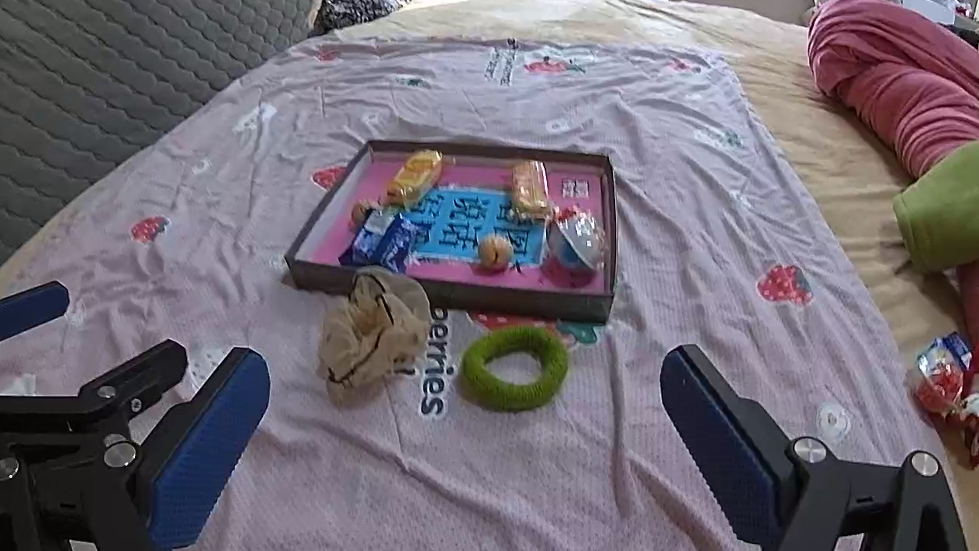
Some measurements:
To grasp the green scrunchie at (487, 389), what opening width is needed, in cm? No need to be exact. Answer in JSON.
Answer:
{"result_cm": 8}
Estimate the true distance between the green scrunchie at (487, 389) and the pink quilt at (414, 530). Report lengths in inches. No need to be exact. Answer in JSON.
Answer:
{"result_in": 4}
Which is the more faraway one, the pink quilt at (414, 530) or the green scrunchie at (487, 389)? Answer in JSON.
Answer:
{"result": "green scrunchie"}
